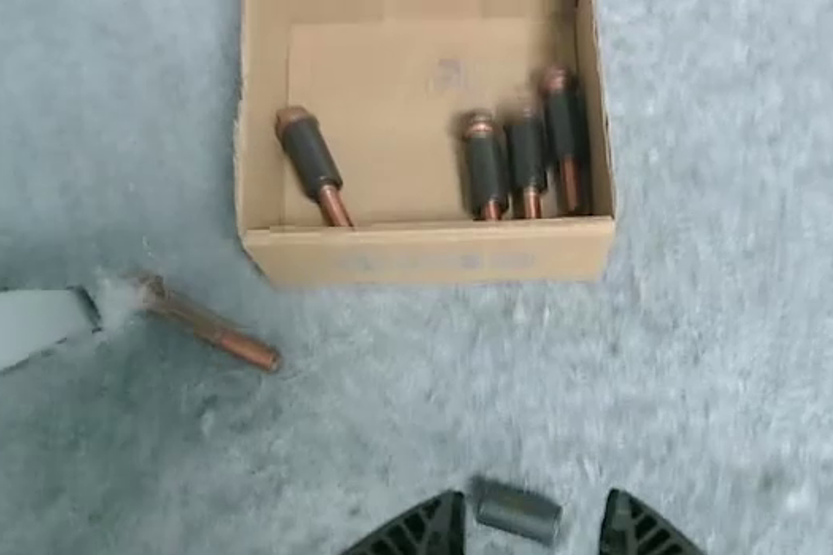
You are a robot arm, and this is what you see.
Operator: will need to grip the sleeve at (516, 514), how wide is it
Give it in m. Digits only.
Robot: 0.019
Operator: Depth of the sleeve at (516, 514) from the viewer in m? Digits only.
Robot: 0.297
Operator: What's the overall length of the sleeve at (516, 514) in m? Digits only.
Robot: 0.042
